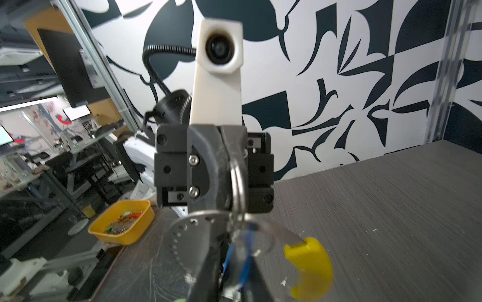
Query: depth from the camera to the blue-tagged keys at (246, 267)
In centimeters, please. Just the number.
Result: 7
